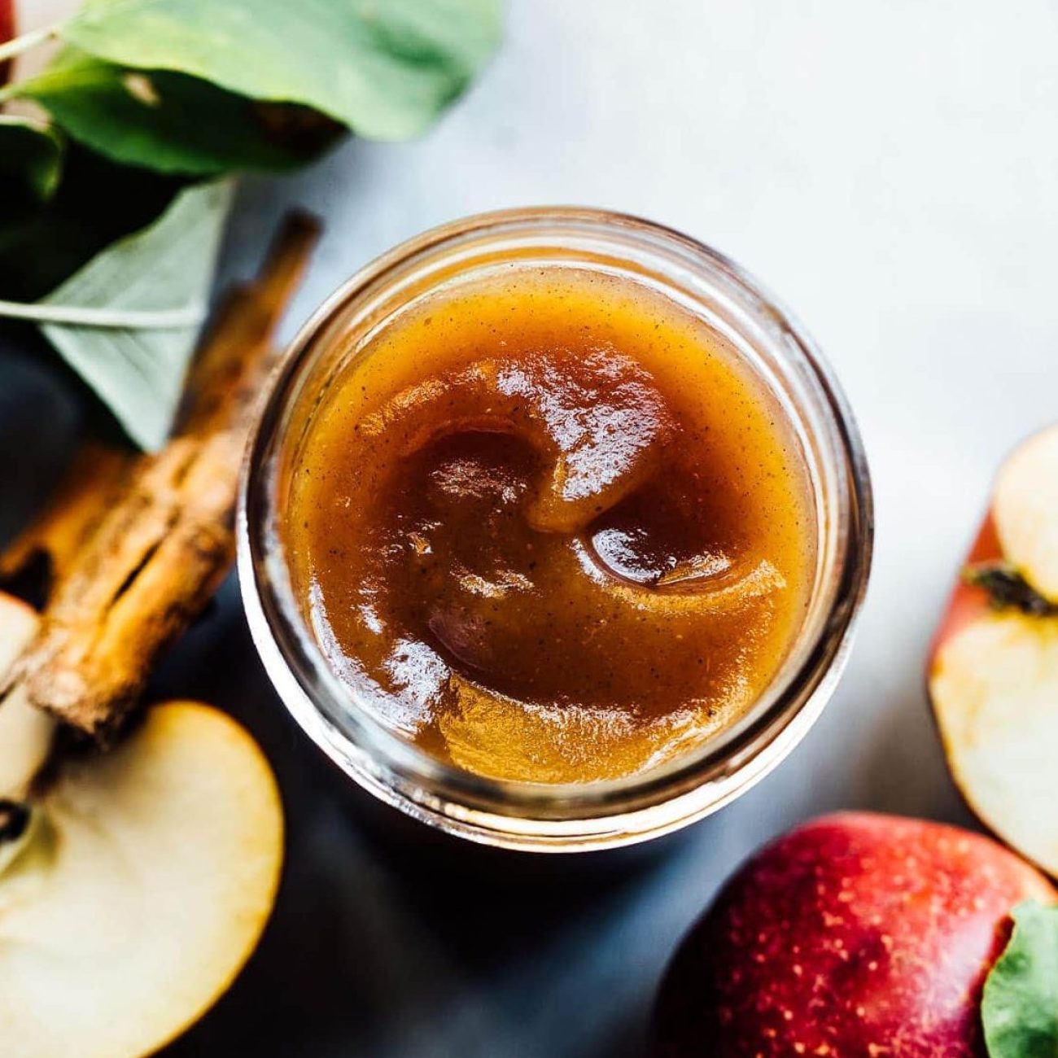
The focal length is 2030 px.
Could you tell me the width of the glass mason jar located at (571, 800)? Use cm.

approximately 7.7 centimetres

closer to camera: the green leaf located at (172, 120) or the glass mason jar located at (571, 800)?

the glass mason jar

